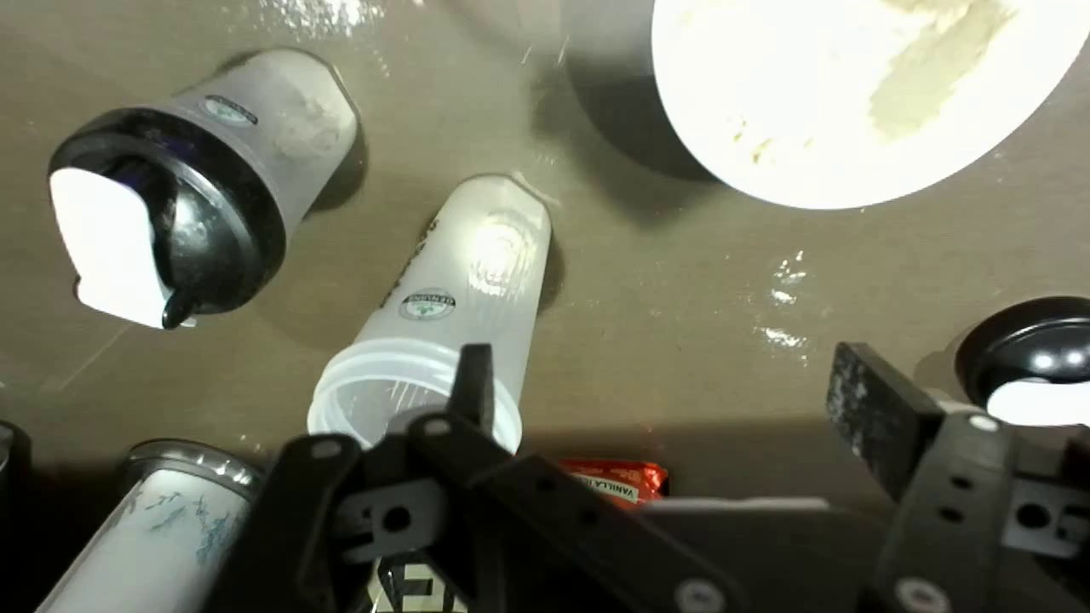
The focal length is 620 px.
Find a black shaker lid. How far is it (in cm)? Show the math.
Pixel: (153, 154)
Edges: (139, 108), (195, 313)
Size in the image = √((195 - 139)² + (313 - 108)²) = 213 px
True size ≈ 8.6 cm
Distance from the camera = focal length · true size / size in the image = 620 · 8.6 / 213 = 25.0 cm
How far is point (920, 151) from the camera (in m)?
0.278
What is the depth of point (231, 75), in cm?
31.3
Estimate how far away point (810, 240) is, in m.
0.388
